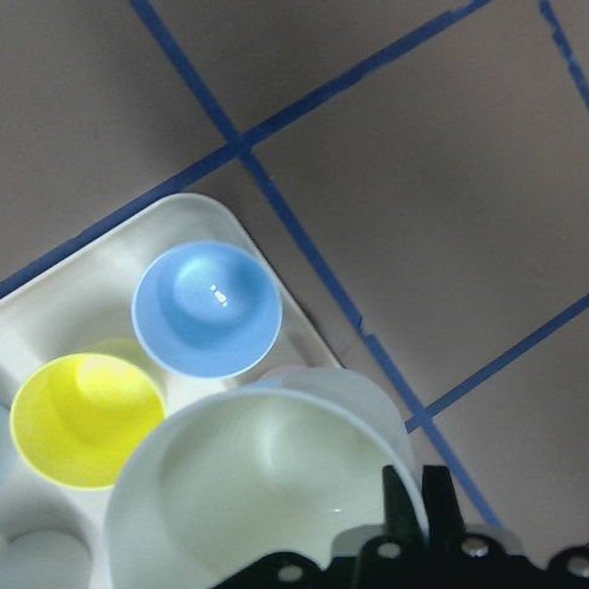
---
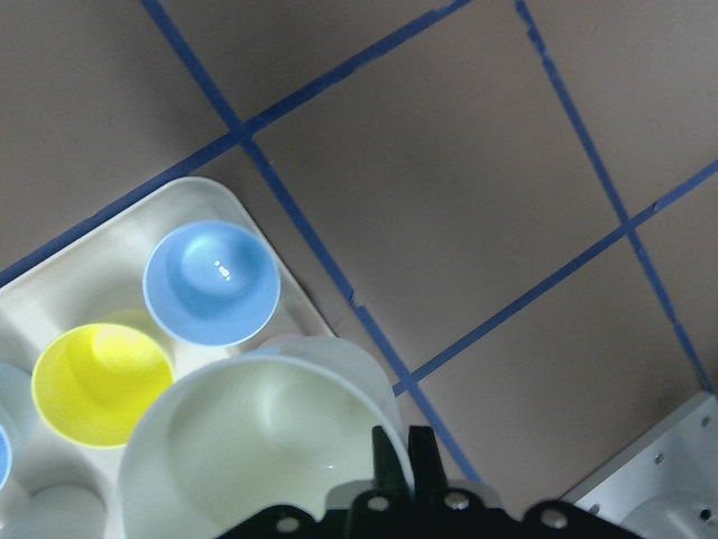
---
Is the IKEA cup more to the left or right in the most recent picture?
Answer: left
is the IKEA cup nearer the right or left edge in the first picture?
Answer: left
